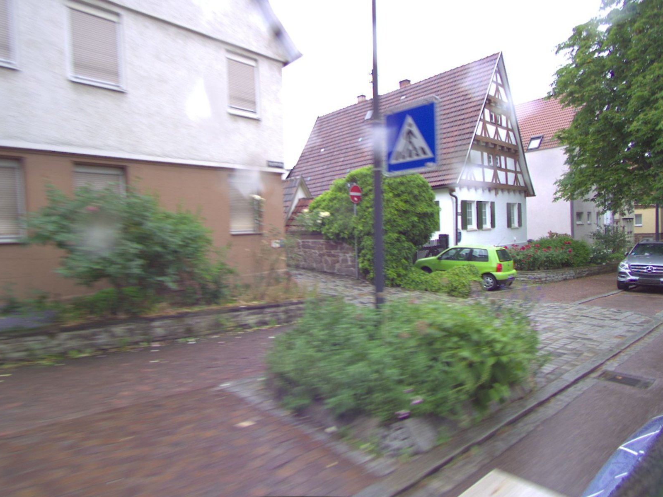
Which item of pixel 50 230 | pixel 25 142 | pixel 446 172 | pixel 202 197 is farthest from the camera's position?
pixel 446 172

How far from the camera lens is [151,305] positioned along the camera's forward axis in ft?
21.5

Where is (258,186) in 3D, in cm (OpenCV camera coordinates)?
(-177, -145, 979)

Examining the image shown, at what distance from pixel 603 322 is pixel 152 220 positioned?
858cm

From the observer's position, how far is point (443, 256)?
15.4 metres

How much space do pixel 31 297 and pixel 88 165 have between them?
2.45 meters

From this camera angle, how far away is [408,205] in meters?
13.3

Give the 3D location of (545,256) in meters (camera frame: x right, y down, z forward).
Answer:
(9.39, 0.33, 18.89)

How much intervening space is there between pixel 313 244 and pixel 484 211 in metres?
9.69

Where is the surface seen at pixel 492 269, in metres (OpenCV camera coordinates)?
(5.33, 0.65, 14.12)

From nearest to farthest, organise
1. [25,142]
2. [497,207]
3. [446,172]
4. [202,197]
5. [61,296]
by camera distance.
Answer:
[25,142] < [61,296] < [202,197] < [446,172] < [497,207]

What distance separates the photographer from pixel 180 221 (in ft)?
24.3

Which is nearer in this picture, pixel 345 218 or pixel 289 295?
pixel 289 295

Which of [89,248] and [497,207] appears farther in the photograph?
[497,207]

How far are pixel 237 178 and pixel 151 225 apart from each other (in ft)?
13.1

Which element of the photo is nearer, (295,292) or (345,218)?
(295,292)

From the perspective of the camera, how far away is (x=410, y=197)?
527 inches

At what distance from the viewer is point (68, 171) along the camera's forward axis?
6665mm

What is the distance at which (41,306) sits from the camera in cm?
606

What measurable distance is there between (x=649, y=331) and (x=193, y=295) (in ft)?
27.7

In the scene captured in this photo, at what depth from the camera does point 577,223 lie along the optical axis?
30.1 meters

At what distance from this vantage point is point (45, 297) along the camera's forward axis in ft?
20.7

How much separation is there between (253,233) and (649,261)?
13287 millimetres
